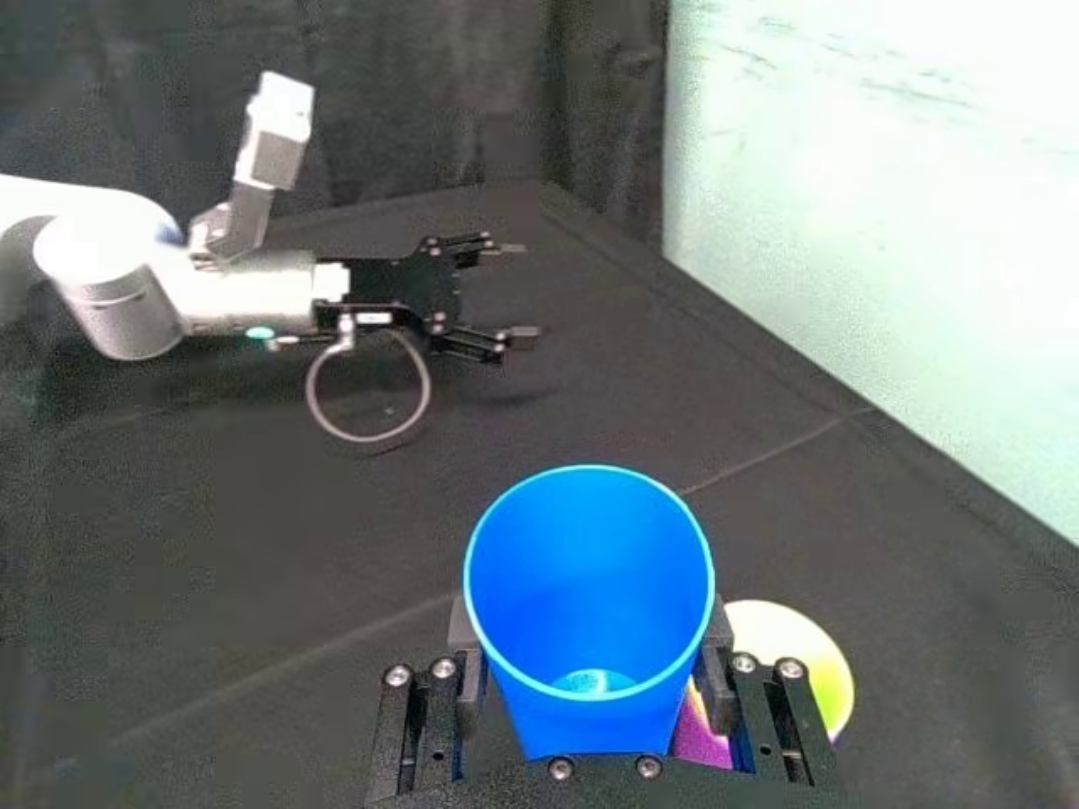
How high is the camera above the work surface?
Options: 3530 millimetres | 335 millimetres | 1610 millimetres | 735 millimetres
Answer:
335 millimetres
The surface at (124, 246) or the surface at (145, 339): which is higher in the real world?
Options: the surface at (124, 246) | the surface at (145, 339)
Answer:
the surface at (124, 246)
